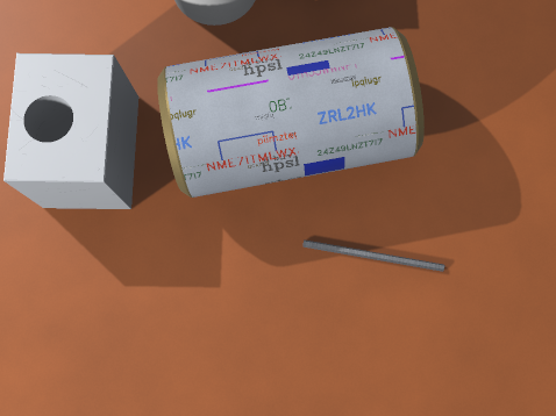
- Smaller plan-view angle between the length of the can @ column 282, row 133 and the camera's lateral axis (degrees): 10
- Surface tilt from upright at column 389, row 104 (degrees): 64
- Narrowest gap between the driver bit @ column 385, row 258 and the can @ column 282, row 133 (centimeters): 3.4
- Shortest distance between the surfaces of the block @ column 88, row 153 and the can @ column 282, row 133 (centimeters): 1.9
